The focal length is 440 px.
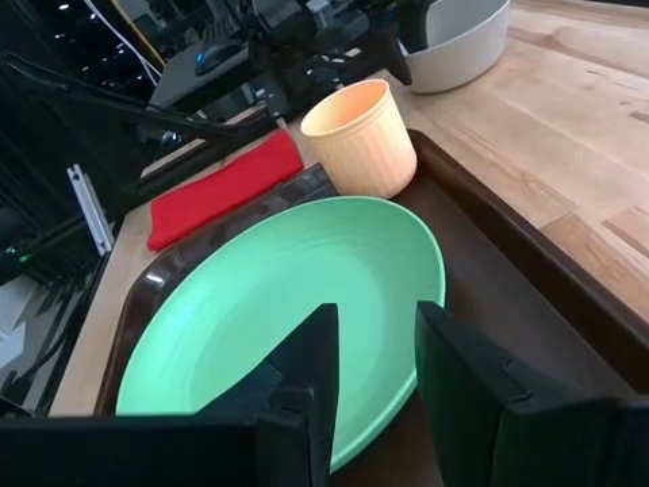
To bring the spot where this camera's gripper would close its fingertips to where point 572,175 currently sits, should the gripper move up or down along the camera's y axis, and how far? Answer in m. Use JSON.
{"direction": "up", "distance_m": 0.071}

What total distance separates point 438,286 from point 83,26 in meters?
3.958

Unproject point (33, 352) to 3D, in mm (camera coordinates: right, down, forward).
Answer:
(-1736, 649, 2608)

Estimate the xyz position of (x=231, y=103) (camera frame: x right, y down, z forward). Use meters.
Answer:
(-0.216, -0.328, 1.025)

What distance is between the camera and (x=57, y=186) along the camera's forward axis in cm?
275.2

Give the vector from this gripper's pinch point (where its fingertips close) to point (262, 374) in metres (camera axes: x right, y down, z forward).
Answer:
(-0.022, 0.002, -0.040)

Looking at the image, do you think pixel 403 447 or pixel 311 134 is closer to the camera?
pixel 403 447

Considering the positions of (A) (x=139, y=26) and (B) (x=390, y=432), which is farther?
(A) (x=139, y=26)

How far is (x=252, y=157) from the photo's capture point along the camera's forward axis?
645mm

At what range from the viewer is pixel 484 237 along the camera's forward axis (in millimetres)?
318

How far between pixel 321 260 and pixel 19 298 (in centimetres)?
354.3

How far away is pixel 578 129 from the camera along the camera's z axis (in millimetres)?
362

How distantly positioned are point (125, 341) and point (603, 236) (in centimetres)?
40.8

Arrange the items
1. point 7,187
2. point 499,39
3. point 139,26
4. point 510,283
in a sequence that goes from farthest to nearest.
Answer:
point 139,26 > point 7,187 > point 499,39 > point 510,283

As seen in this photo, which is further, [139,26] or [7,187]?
[139,26]

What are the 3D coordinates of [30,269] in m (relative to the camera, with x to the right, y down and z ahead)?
(-0.527, 0.047, 0.786)

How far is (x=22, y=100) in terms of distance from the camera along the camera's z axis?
0.632m

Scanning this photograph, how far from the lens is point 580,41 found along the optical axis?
0.466 meters

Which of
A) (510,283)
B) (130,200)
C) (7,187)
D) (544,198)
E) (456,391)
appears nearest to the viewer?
(456,391)

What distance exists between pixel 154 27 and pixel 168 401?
379.2 centimetres

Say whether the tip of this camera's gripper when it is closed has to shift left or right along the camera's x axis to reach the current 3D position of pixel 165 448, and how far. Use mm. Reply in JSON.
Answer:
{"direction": "left", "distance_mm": 25}

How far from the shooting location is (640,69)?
1.253 feet

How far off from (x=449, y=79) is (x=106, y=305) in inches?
19.38

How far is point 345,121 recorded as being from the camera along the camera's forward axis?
42.4 cm

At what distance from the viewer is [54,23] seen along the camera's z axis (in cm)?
324.7

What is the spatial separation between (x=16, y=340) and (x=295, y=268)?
3202 mm

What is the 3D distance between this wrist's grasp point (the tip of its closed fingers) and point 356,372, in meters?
0.185
